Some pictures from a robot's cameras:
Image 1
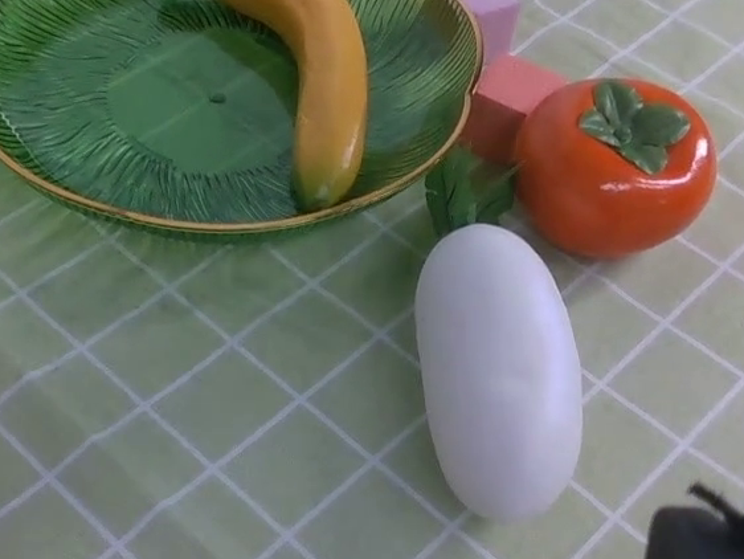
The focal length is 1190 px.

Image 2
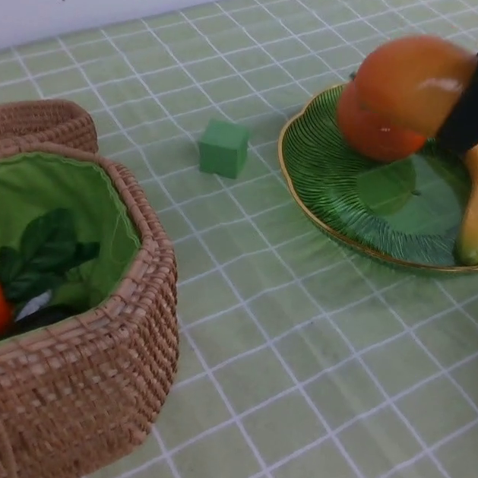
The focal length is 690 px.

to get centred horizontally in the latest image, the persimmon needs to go left.
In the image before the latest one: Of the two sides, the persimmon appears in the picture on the right.
